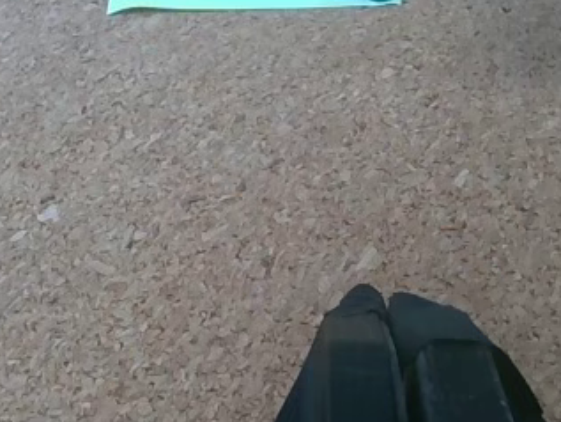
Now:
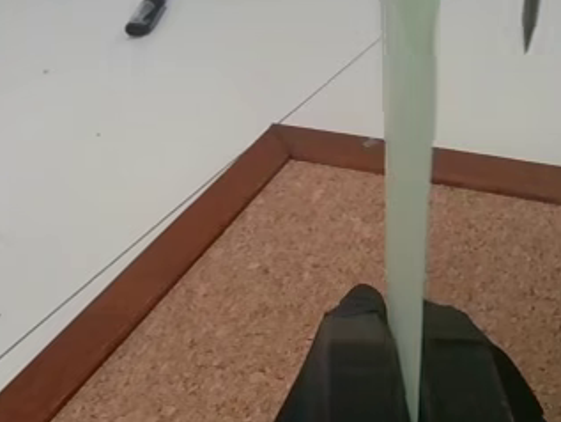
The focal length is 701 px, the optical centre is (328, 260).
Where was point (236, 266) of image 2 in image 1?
out of view
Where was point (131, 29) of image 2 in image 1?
out of view
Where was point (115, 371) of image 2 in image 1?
out of view
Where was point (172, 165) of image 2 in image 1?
out of view
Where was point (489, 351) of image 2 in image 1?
on the gripper
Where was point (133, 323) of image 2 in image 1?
out of view
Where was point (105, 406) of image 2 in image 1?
out of view
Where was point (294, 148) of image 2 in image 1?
out of view
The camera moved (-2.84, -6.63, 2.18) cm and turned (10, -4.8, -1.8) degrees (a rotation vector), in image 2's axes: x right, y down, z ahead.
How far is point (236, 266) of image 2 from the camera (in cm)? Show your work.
In image 1: out of view, so can't triangulate
Depth by eye ≈ 21.5 cm
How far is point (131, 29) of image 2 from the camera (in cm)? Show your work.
In image 1: out of view, so can't triangulate
Depth by eye ≈ 40.8 cm
